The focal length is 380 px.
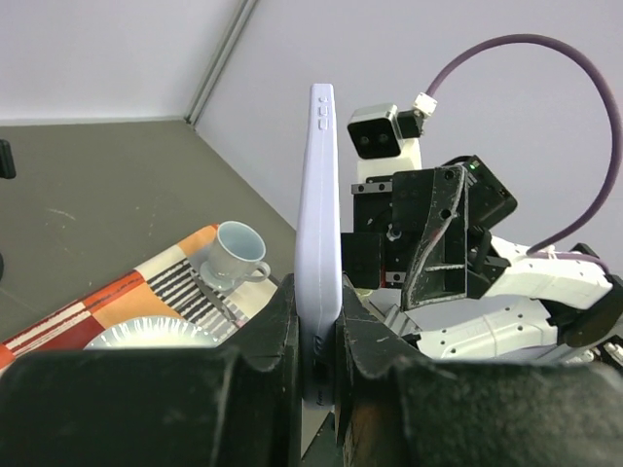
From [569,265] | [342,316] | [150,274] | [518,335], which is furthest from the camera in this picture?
[150,274]

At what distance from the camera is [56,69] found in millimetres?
659

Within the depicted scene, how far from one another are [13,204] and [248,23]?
64.0 centimetres

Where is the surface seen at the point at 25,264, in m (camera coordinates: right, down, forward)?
(-0.376, 0.039, 0.486)

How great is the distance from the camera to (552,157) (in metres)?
0.709

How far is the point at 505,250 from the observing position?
0.450 metres

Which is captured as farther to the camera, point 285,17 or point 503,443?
point 285,17

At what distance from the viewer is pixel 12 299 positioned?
44.8cm

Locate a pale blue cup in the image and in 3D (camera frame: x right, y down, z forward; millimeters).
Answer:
(239, 255), at (-129, 36, 642)

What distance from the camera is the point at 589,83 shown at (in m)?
0.654

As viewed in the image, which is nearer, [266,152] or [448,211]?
[448,211]

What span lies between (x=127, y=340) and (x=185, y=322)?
7.7 cm

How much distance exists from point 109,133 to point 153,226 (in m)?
0.257

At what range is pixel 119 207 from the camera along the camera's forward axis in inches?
25.38

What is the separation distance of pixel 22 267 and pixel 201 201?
350mm

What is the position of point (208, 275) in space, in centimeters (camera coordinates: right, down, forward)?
(-18.1, 7.0, 63.9)

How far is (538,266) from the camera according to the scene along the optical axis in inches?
17.89

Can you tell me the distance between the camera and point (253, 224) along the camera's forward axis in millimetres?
835
